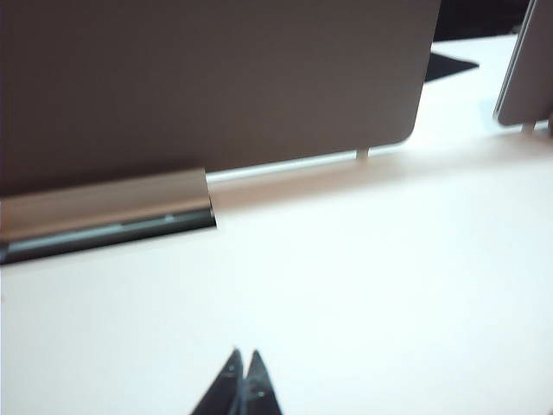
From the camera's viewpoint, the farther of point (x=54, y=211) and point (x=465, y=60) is point (x=465, y=60).
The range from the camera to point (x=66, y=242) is 60.7cm.
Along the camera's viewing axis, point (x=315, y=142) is 73.7cm out.
